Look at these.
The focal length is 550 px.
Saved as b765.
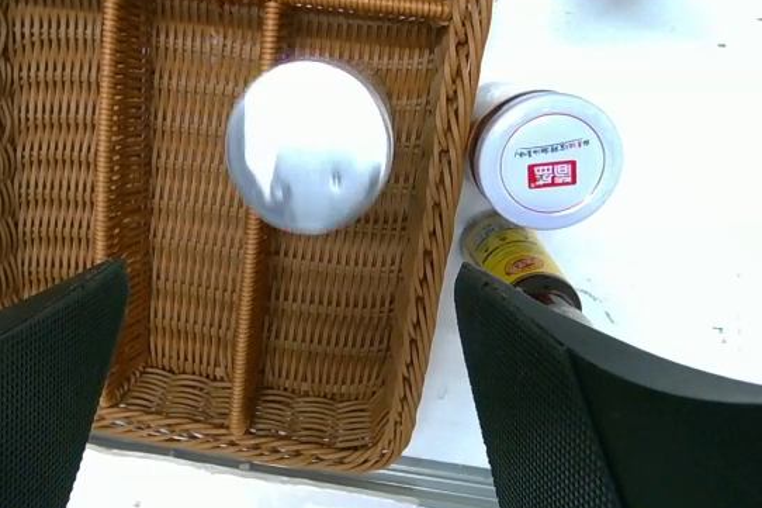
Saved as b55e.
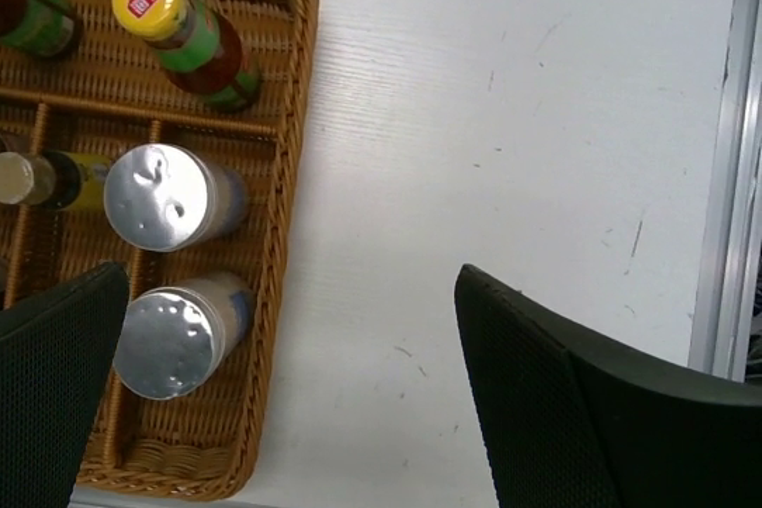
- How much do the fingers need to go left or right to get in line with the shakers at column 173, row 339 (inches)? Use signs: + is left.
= 2.7
